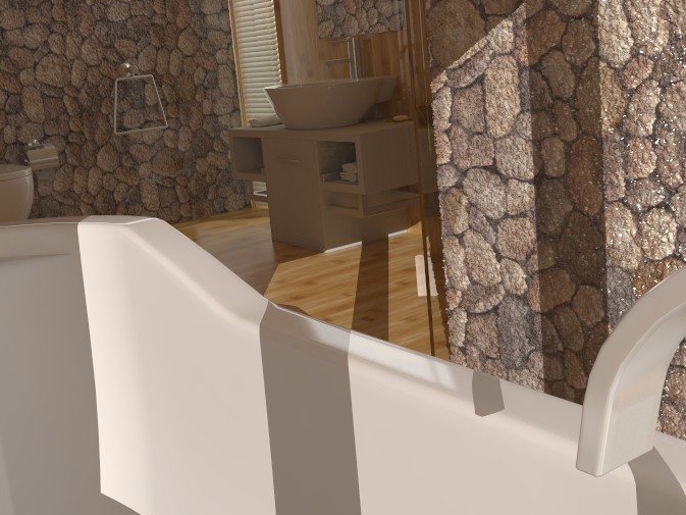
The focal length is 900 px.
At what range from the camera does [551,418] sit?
868 mm

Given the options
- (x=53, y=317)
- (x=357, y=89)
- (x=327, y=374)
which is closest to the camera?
(x=327, y=374)

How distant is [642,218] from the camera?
1926mm

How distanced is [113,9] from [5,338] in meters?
3.69

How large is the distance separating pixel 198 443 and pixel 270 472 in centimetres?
21

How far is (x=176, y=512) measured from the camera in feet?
4.89

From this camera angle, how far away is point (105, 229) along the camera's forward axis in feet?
5.12

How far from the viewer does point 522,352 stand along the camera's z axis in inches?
90.3

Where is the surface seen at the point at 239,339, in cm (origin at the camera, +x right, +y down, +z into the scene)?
(-15, 11, 127)

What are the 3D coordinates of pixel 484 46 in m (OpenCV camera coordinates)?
(0.34, -0.51, 2.17)

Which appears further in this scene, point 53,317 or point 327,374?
point 53,317

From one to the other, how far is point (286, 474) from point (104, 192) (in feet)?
13.5

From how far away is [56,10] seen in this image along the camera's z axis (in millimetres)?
4754

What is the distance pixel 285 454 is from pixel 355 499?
151 millimetres

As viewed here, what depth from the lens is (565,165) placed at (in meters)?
2.06

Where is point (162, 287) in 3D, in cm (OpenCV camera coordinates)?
(-29, 5, 144)

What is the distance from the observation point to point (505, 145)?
219 cm

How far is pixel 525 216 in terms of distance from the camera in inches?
86.1

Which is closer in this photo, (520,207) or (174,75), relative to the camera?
(520,207)

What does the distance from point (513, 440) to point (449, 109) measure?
1555 mm

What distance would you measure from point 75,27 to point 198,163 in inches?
41.8

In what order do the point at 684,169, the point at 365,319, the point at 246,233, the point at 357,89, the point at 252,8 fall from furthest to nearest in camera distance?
1. the point at 252,8
2. the point at 246,233
3. the point at 357,89
4. the point at 365,319
5. the point at 684,169

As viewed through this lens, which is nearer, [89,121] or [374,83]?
[374,83]
